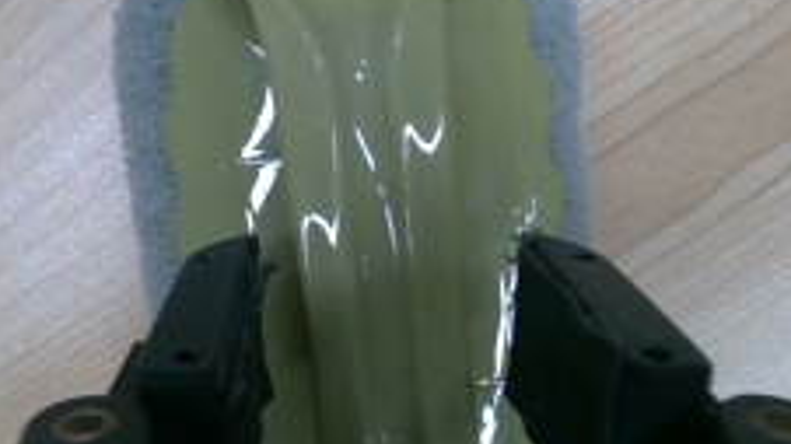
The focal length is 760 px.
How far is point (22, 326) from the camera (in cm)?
15.5
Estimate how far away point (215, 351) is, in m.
0.075
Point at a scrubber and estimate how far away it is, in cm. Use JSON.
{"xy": [351, 29], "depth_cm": 9.0}
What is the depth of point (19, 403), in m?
0.157
